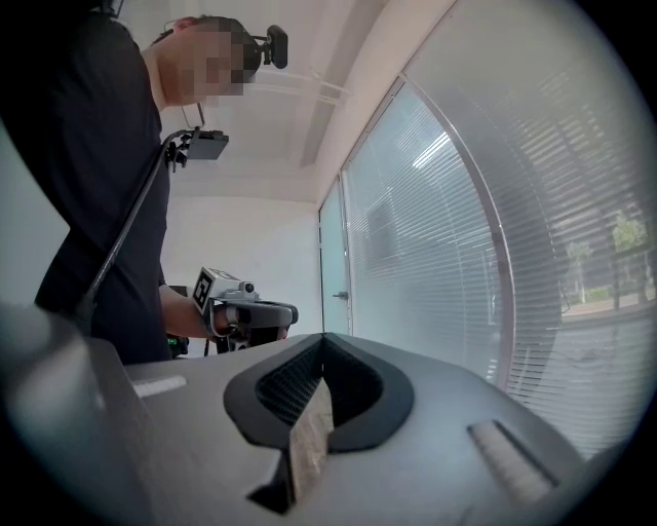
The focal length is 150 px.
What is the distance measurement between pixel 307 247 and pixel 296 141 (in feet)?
5.46

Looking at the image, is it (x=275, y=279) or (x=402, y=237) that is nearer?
(x=402, y=237)

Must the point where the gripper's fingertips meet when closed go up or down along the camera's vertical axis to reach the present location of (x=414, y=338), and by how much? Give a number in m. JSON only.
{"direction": "down", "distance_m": 0.340}

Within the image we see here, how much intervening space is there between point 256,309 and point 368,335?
1014mm

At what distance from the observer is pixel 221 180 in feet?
6.75

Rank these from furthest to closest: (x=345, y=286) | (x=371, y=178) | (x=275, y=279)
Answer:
(x=275, y=279)
(x=345, y=286)
(x=371, y=178)

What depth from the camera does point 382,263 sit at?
924mm

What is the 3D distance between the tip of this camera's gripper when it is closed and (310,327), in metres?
1.98

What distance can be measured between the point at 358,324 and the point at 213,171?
3.00 metres

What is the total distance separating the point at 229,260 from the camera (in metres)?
1.84

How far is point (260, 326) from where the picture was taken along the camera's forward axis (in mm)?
198

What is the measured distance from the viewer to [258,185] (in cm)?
218.8

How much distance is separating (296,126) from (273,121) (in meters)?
0.33

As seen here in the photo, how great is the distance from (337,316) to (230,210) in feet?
6.59

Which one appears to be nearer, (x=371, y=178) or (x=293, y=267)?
(x=371, y=178)

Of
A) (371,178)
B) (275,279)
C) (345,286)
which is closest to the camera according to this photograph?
(371,178)

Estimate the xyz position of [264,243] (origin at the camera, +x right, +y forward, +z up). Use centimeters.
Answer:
(-79.8, 200.7, 18.5)

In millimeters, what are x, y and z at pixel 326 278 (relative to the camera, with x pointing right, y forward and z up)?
(35, 1851, -253)

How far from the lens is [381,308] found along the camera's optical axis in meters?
0.91

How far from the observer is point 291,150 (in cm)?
220.1

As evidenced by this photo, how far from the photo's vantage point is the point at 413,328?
66.3 centimetres

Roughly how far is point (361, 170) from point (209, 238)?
202.4 cm

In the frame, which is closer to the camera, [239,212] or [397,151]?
[397,151]

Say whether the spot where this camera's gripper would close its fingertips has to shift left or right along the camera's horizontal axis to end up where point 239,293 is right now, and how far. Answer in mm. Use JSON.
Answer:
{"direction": "left", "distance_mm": 144}

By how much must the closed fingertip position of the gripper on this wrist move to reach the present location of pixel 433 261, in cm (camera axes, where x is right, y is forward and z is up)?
(48.3, 48.8, 3.7)

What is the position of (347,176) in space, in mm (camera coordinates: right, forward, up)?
(226, 1392, 785)

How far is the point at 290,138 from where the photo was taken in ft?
6.54
